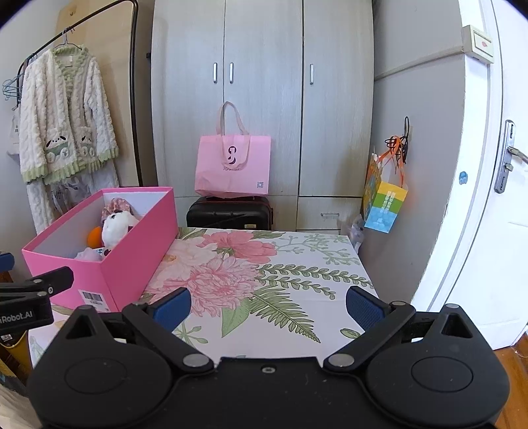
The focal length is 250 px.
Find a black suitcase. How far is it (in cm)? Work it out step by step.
Pixel: (210, 212)
Edges: (189, 211), (272, 213)
Span in pixels = sqrt((272 - 189)^2 + (213 - 211)^2) = 83 px
Actual span ≈ 35.3 cm
Distance = focal length * actual span / span in pixels = 250 * 35.3 / 83 = 106.3 cm
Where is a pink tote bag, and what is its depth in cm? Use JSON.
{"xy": [233, 164], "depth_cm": 98.2}
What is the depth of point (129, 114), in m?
1.032
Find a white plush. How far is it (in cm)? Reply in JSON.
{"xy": [116, 225], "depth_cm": 34.2}
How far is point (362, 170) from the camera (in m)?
1.126
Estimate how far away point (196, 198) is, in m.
1.167
